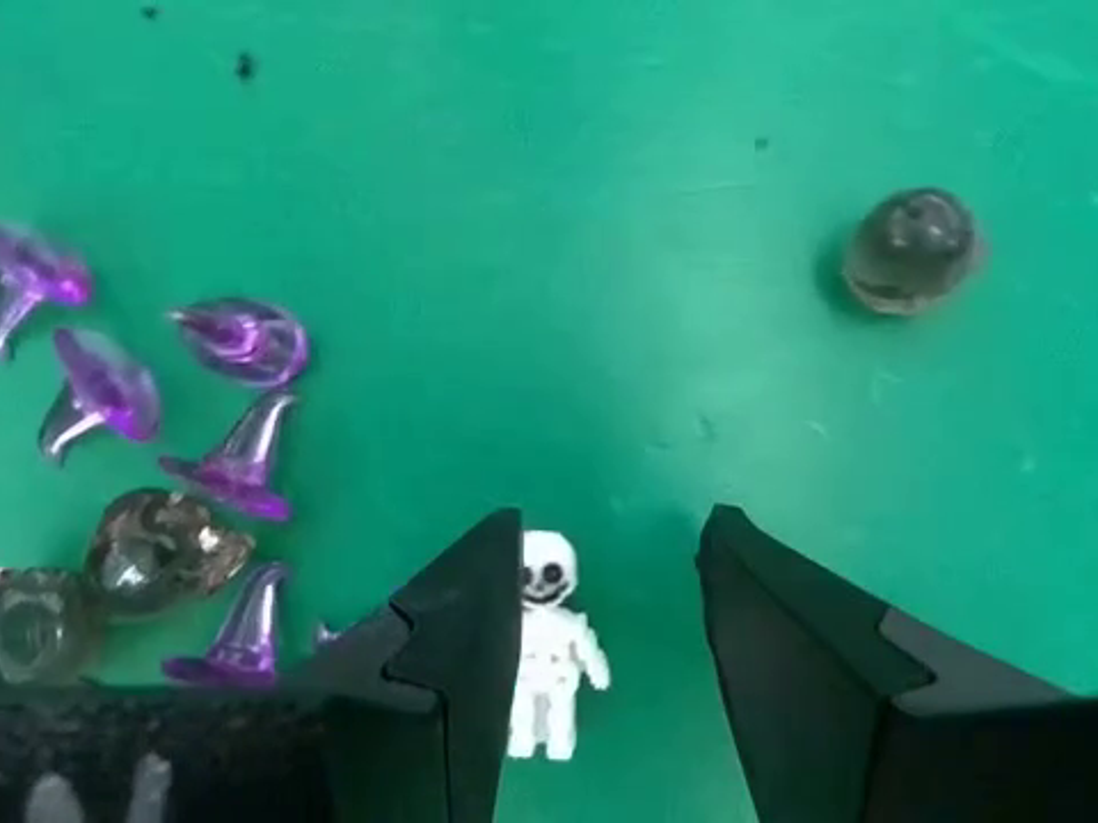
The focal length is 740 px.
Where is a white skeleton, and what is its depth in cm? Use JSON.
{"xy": [547, 641], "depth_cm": 12.0}
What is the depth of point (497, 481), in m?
0.126
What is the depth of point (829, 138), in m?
0.128
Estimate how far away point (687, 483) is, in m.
0.124
